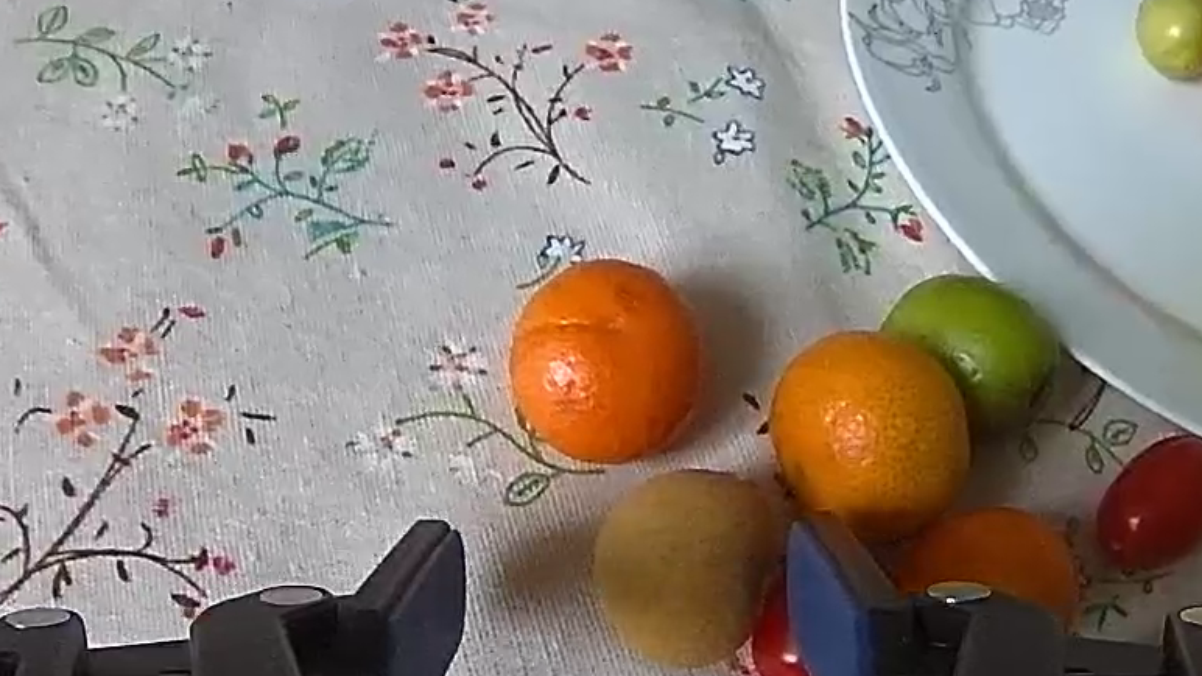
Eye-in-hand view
**If I drag the small orange at (603,338) straight toward the red tomato at (1157,513), which way does it move in the image, right or left?**
right

**Suppose the camera faces due south. Is the red tomato at (1157,513) on the west or east side of the small orange at (603,338)?**
west

**A curtain is raised over the photo from its bottom edge. Which of the red tomato at (1157,513) or the small orange at (603,338) gets covered first?**
the red tomato

